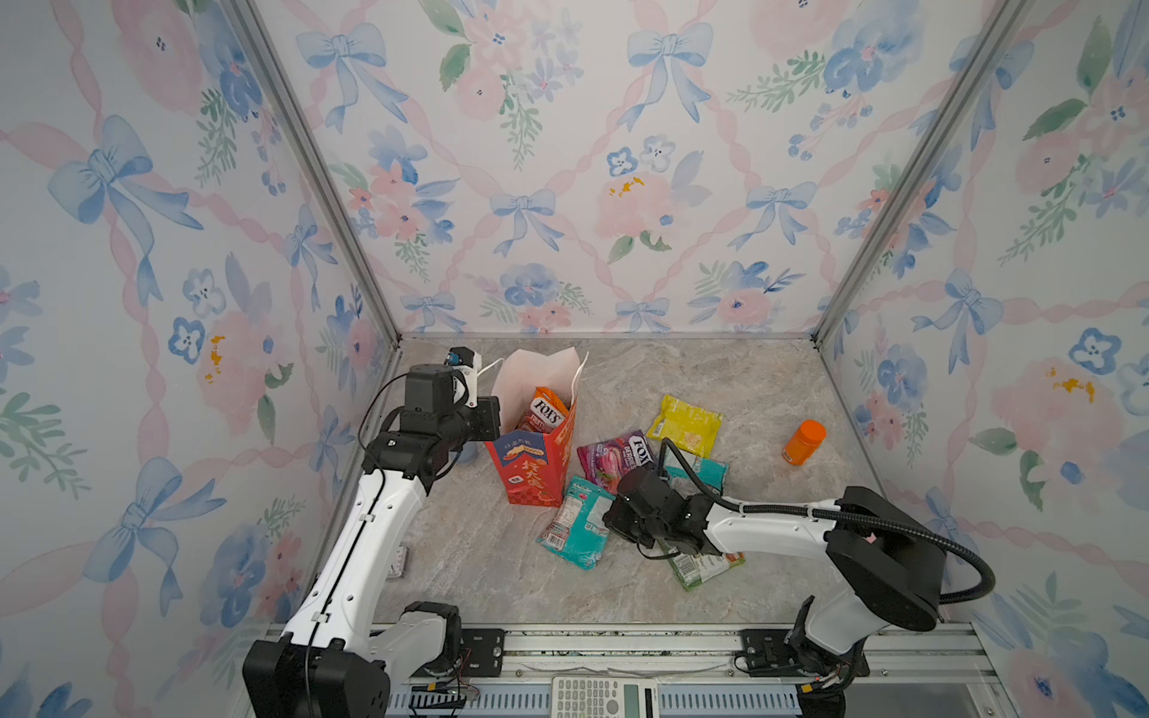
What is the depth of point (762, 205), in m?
0.985
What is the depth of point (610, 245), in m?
1.063
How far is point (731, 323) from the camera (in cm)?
125.0
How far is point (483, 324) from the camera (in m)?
1.242
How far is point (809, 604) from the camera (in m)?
0.676
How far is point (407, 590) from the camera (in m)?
0.821
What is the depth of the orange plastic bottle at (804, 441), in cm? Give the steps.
Edge pixels: (789, 462), (819, 420)
Real size ≈ 10.9 cm
Size in pixels = sqrt((819 - 789)^2 + (462 - 420)^2) = 52 px
Focal length ≈ 450 px
Distance from the camera = focal length * real size / size in pixels = 450 * 10.9 / 52 = 94.3 cm
